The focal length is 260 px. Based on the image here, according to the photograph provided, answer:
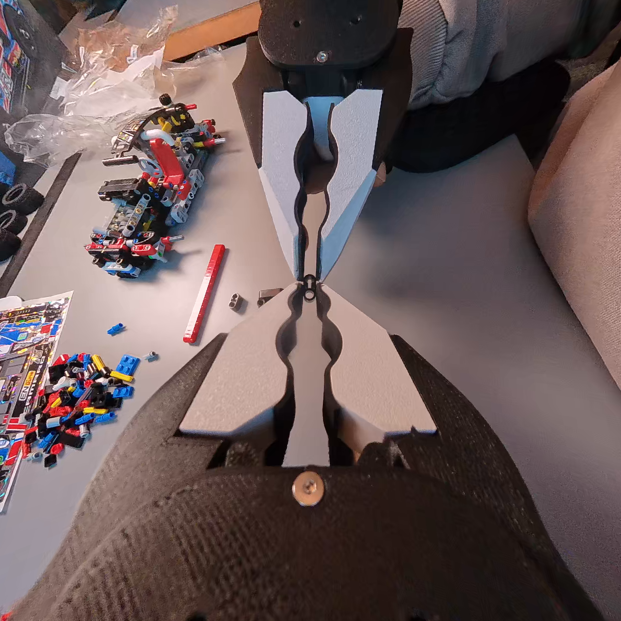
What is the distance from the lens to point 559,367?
16.0 cm

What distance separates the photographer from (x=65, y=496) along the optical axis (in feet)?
0.656

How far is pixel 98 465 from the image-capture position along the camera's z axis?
0.669 feet

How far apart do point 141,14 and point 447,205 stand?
0.764m

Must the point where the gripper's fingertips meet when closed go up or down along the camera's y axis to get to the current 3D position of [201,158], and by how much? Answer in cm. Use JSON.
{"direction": "up", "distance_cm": 17.6}

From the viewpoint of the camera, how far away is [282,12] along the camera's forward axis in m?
0.137

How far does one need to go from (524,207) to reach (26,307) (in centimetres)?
51.0

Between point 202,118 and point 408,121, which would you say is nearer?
point 408,121

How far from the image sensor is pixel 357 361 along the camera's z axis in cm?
8.5

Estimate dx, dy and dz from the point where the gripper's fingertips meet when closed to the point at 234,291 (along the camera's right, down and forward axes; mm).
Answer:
(-71, -3, 91)

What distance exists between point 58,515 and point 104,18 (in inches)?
37.28

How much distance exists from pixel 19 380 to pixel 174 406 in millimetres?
314

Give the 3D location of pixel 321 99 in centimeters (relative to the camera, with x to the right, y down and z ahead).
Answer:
(0.7, -12.6, 15.5)

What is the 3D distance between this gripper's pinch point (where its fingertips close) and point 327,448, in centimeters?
10.8

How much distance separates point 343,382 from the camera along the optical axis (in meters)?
0.077

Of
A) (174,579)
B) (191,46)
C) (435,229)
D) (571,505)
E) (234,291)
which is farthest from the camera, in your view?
(191,46)

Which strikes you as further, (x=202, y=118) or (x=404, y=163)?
(x=202, y=118)

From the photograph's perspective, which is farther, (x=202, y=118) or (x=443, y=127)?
(x=202, y=118)

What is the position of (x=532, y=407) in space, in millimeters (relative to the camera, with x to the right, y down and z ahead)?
(132, 58, 155)

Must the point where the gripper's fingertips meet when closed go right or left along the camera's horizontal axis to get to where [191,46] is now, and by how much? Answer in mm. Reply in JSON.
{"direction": "left", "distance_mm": 209}

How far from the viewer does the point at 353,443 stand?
0.072 metres

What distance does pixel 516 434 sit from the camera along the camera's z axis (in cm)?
15.2

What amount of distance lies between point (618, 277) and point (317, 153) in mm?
185

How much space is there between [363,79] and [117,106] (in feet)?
1.304

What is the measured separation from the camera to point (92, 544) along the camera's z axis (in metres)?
0.046

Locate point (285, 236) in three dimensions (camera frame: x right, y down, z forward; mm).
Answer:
(-14, -41, 146)

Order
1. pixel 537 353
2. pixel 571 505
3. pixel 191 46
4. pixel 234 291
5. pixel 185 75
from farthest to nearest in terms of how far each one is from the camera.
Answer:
pixel 191 46, pixel 185 75, pixel 234 291, pixel 537 353, pixel 571 505
